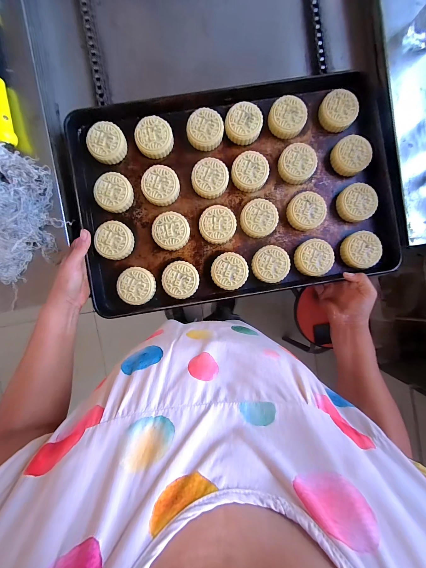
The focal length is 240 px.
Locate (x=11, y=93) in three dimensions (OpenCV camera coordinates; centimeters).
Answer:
(-37.3, -35.3, 44.4)

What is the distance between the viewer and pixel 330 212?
48.9cm

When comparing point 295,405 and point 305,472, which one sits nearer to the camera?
point 305,472

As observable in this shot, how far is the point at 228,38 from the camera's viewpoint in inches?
20.46

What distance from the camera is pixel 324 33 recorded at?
49.5cm

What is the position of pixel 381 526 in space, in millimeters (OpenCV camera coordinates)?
(110, 159, 157)

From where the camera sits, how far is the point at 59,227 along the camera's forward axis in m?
0.446

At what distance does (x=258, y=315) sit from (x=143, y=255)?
1.037 metres

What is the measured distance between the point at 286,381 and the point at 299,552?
5.16 inches

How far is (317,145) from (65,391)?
63.8 cm

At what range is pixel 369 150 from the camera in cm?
46.5

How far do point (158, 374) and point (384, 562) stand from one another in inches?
8.08

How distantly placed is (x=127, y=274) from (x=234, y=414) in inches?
12.67

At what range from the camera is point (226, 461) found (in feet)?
0.623

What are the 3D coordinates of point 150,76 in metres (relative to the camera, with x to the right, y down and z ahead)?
(-0.134, -0.446, 0.516)

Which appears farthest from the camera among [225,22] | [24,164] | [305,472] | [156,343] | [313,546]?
[225,22]

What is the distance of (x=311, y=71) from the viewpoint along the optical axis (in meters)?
0.501

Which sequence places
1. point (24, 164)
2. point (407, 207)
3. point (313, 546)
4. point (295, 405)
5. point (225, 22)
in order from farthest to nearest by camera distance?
point (225, 22) > point (407, 207) > point (24, 164) > point (295, 405) > point (313, 546)

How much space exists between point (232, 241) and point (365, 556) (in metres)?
0.425

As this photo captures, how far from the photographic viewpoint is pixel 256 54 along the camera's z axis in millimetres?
518

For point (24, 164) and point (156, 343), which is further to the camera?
point (24, 164)

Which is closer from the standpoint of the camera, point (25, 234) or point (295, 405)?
point (295, 405)

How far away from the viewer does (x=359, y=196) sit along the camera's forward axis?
1.521 ft
